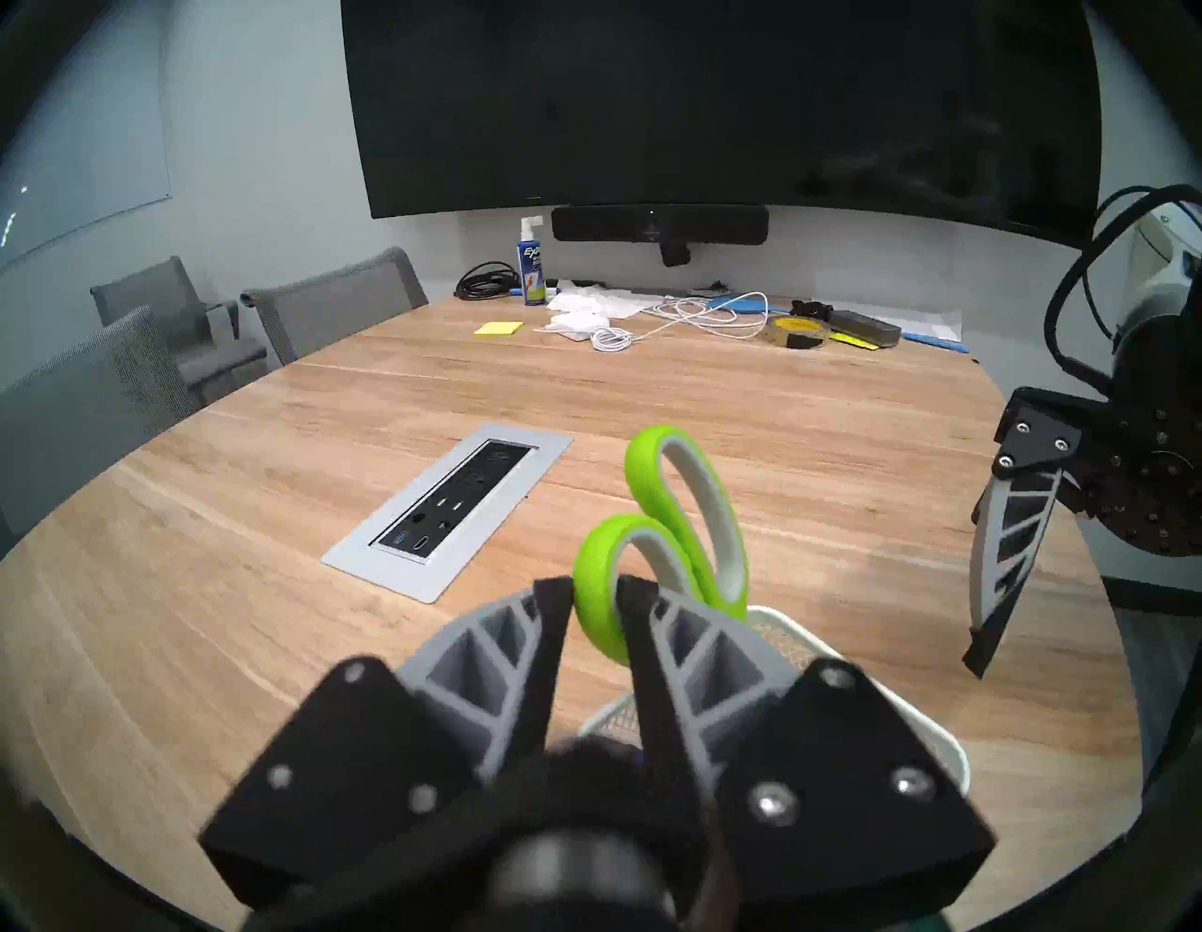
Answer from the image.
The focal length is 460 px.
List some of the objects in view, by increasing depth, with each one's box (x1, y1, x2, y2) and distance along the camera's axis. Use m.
- large black television: [342, 0, 1101, 245]; 0.581 m
- yellow tape roll: [762, 316, 830, 349]; 0.722 m
- white crumpled paper: [540, 310, 609, 341]; 0.800 m
- gray mesh chair: [240, 247, 428, 365]; 0.839 m
- white cable: [590, 291, 771, 352]; 0.861 m
- blue spray bottle: [517, 215, 546, 305]; 0.975 m
- black coiled cable: [454, 261, 521, 300]; 1.213 m
- gray mesh chair: [91, 256, 267, 396]; 1.687 m

